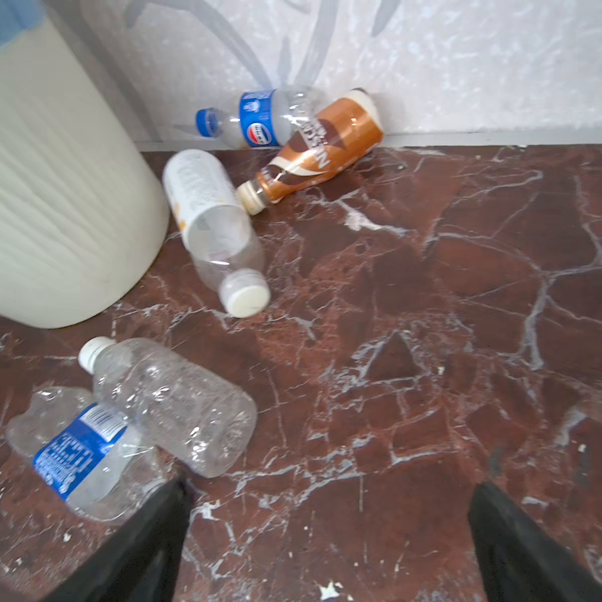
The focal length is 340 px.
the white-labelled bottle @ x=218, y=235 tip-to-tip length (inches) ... 7.1
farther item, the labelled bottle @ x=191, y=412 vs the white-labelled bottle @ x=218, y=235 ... white-labelled bottle
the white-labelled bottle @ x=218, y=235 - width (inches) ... 2.6
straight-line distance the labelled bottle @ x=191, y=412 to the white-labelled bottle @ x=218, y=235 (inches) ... 5.7
